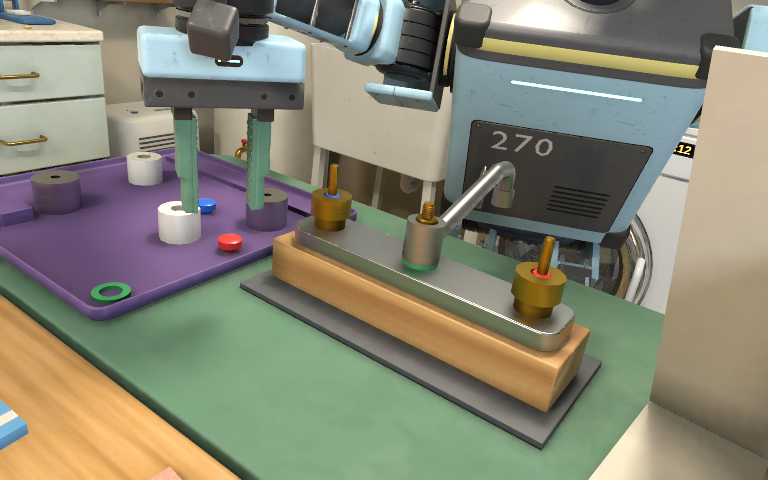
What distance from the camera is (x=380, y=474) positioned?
356 mm

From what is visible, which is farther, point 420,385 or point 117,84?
point 117,84

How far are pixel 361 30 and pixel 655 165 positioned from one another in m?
0.476

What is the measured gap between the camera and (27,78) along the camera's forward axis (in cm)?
153.1

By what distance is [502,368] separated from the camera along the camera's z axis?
1.403ft

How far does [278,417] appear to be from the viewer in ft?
1.285

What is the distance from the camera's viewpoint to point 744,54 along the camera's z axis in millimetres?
229

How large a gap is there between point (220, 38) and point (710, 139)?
0.256 metres

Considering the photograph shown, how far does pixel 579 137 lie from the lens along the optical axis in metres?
0.854

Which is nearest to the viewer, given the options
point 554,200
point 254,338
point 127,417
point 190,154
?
point 127,417

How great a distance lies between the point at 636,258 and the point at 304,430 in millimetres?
1255

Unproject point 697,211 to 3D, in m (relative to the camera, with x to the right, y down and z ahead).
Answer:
(0.159, -0.014, 0.296)

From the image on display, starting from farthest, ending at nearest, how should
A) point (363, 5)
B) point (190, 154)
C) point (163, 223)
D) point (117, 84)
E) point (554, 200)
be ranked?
point (117, 84), point (554, 200), point (363, 5), point (163, 223), point (190, 154)

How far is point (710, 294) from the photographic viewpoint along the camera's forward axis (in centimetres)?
32.9

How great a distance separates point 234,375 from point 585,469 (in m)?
0.250

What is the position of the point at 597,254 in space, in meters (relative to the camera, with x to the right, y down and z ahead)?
(0.421, 0.029, 1.149)

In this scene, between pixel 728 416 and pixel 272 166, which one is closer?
pixel 728 416

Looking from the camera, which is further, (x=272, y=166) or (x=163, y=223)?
(x=272, y=166)

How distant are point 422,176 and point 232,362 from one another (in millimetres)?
1425

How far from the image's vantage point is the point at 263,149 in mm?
452

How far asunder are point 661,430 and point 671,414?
0.025 m

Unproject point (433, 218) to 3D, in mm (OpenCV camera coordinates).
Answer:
(40, -17, 473)

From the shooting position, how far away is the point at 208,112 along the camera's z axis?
8.777 ft
